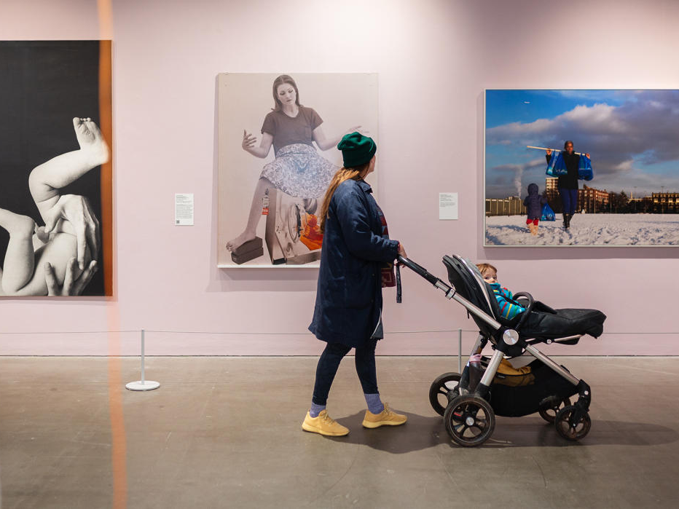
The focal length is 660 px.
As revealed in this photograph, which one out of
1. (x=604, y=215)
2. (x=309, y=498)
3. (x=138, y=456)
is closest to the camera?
(x=309, y=498)

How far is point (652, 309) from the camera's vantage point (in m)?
4.99

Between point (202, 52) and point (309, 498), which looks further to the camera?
point (202, 52)

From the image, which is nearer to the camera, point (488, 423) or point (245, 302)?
point (488, 423)

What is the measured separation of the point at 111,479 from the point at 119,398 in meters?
1.32

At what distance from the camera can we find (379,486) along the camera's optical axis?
2601 mm

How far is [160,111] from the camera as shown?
5.10 m

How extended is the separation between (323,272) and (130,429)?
4.14 feet

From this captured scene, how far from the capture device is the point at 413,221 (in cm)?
507

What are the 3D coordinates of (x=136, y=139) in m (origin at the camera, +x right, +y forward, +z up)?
(-1.54, 5.12, 0.87)

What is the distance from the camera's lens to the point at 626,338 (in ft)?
16.4

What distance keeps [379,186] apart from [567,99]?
157 centimetres

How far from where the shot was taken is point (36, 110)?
5.10 m

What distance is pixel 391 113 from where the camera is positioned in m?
5.04

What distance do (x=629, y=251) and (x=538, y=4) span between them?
6.63ft

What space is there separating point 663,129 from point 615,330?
5.17 feet

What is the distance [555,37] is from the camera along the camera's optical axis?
16.3 feet

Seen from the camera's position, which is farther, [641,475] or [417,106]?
[417,106]

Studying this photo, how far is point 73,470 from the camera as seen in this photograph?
280 cm

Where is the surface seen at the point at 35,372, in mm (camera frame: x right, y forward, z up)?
(-2079, 4664, -809)

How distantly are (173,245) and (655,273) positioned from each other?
12.2 ft

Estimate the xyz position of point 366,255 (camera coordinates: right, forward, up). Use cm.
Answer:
(13, 309, 0)

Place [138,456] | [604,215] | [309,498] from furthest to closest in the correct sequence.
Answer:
[604,215], [138,456], [309,498]
